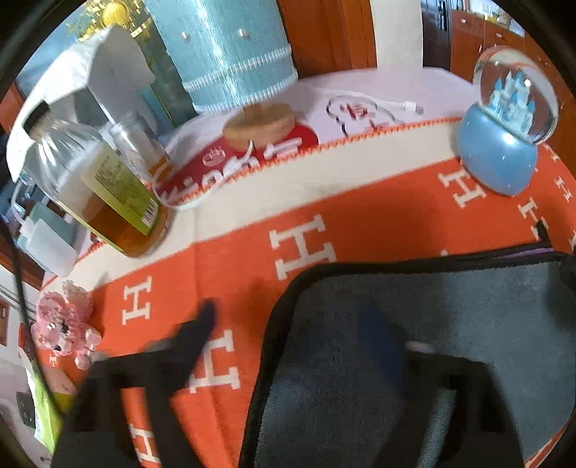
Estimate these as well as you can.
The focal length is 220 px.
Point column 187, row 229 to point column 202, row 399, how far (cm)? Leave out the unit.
15.7
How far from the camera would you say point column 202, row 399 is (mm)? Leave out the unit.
123
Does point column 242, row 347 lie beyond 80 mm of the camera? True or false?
True.
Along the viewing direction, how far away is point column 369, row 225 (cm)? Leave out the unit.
16.5
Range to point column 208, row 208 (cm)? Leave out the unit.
21.6
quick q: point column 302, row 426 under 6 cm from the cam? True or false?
False.
